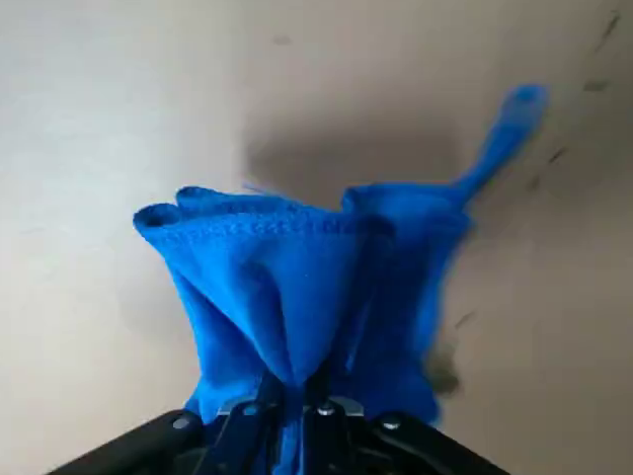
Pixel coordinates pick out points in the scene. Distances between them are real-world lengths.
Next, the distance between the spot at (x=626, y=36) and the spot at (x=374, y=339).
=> 145 mm
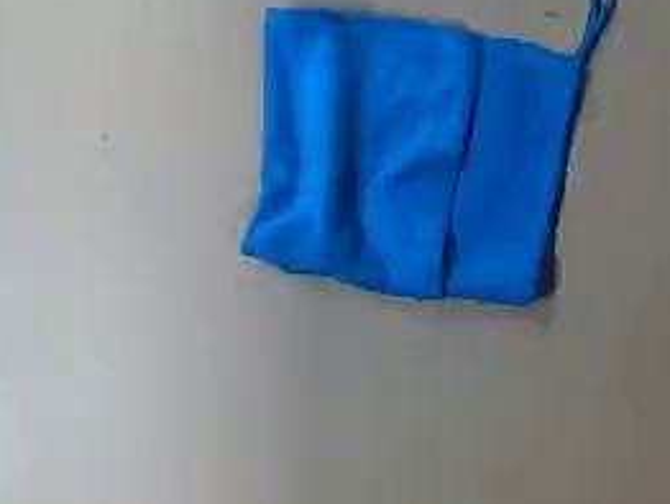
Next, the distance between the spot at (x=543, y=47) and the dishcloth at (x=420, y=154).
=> 90 mm
